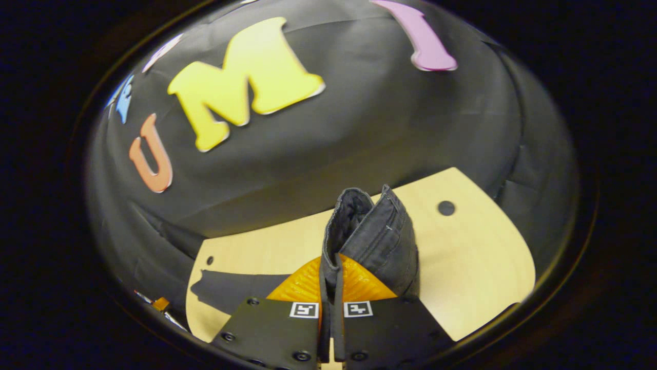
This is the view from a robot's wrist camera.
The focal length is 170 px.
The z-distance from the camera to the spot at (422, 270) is 0.263 m.
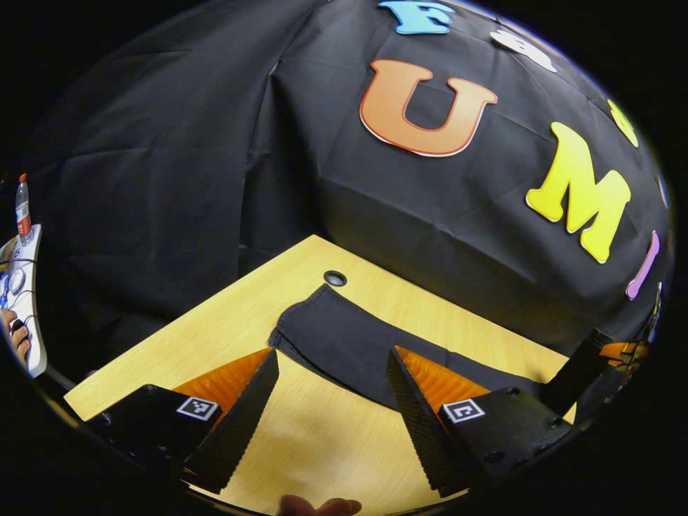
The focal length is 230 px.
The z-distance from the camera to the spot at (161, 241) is 0.543 m.
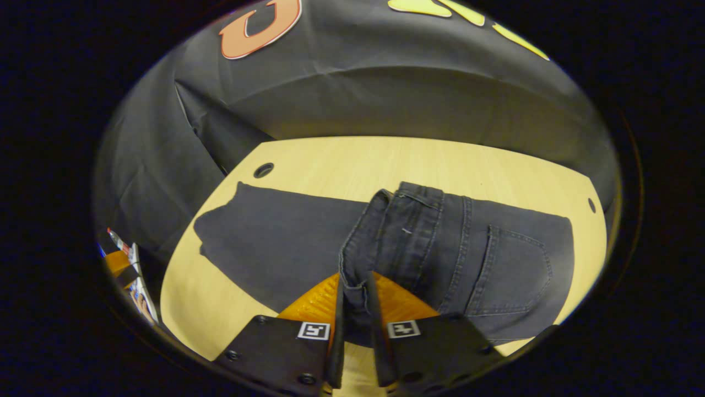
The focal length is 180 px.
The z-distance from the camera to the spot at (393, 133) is 0.360 m.
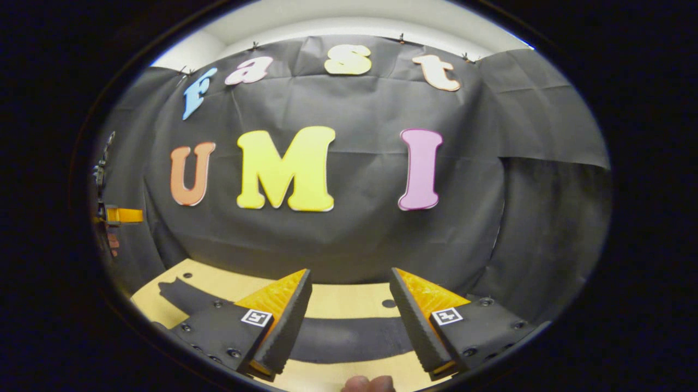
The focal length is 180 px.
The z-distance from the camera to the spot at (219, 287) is 0.468 m.
